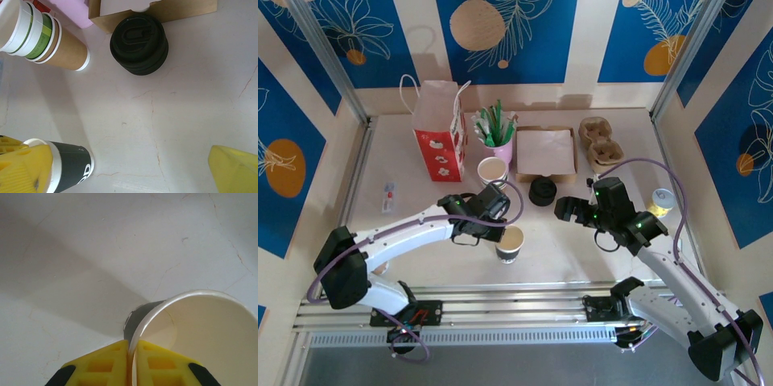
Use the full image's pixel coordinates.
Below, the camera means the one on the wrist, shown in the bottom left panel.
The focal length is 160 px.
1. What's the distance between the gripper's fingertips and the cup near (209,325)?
approx. 7.0 centimetres
